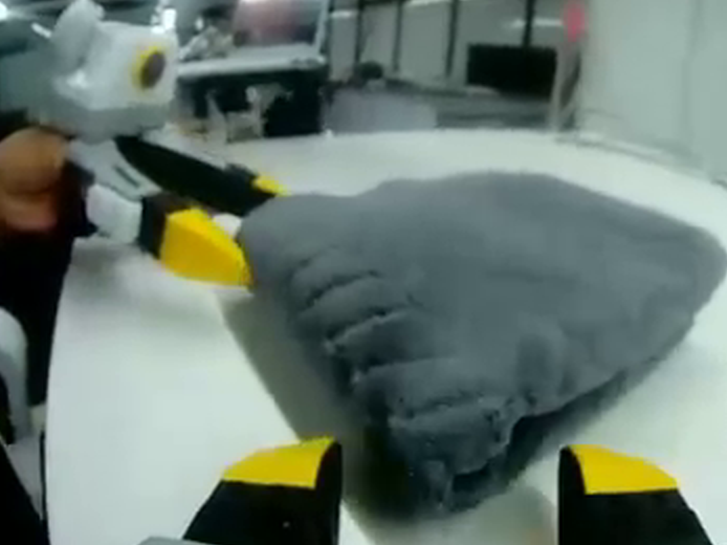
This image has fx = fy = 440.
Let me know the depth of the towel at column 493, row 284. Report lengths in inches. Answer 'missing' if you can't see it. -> 5.4 in
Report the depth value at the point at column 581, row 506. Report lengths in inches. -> 2.8 in
